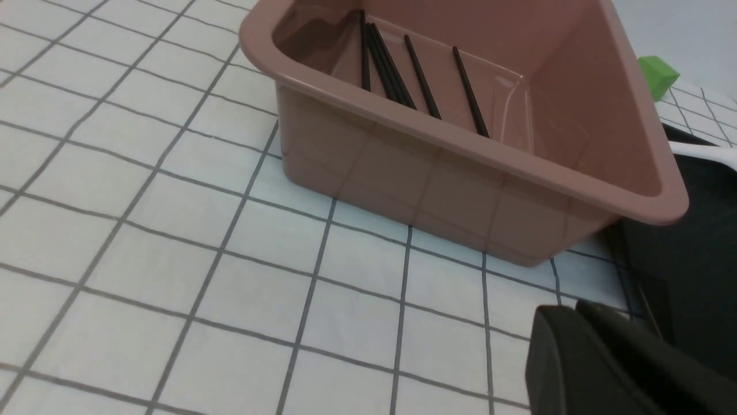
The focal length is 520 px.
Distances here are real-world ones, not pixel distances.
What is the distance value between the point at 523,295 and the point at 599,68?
7.12 inches

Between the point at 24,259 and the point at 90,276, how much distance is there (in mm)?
31

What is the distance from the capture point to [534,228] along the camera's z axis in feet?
0.96

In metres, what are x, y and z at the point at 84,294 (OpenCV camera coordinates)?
(-0.136, 0.039, 0.249)

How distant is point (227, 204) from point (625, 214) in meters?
0.21

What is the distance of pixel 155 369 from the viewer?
0.773 ft

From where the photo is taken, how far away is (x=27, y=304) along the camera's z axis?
9.39 inches

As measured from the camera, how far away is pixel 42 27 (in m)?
0.36

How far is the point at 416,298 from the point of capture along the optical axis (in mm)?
299

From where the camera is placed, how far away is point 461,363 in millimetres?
280

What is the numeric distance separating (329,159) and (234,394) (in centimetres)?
13.2

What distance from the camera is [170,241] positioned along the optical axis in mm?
280

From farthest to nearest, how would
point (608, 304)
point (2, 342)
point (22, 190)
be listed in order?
1. point (608, 304)
2. point (22, 190)
3. point (2, 342)

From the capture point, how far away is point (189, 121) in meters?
0.34

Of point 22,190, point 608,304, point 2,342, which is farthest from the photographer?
point 608,304

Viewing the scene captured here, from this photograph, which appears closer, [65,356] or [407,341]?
[65,356]

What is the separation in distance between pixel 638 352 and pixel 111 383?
214 mm

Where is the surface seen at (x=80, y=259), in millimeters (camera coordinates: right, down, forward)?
(-144, 23, 260)

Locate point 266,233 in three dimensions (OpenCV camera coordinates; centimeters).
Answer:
(-6.0, 1.1, 30.0)

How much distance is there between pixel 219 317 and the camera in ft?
0.85

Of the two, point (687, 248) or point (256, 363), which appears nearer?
point (256, 363)

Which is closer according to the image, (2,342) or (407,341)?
(2,342)

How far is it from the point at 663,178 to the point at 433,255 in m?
0.13
